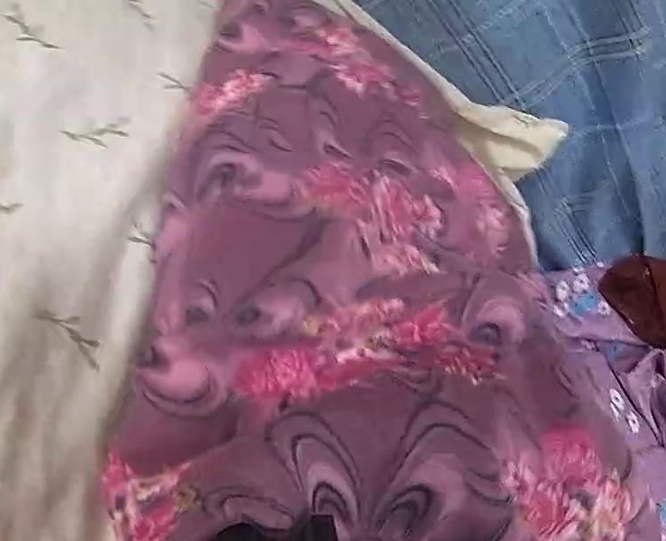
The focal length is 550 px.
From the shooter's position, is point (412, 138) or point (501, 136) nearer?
point (412, 138)

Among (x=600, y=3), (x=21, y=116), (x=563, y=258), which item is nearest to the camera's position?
(x=21, y=116)

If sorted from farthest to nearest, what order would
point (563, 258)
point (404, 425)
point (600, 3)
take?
1. point (563, 258)
2. point (600, 3)
3. point (404, 425)

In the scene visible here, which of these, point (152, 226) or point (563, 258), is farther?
point (563, 258)

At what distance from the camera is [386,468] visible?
0.409 feet

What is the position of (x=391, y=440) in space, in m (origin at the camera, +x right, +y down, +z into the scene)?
(0.015, 0.041, 0.128)

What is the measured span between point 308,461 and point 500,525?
0.052 metres

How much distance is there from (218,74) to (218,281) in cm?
11.1

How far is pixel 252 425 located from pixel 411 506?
0.045 metres

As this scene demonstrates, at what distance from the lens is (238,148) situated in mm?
190

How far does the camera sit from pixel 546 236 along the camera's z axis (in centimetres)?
61.8

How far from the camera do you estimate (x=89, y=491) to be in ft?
0.517

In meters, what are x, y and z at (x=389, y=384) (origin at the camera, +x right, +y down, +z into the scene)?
(0.015, 0.030, 0.141)

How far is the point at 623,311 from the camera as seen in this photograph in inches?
24.44

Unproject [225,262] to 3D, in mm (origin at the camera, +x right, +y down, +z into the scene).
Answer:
(-33, -3, 165)

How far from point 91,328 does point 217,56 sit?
13.8cm

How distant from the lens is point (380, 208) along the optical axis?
18.7 centimetres

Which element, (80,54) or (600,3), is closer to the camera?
(80,54)

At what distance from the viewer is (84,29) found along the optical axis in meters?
0.209

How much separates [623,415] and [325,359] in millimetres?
465

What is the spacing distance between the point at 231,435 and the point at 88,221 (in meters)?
0.108

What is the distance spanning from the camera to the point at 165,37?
242 millimetres

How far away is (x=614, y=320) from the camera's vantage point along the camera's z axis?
61.5 centimetres
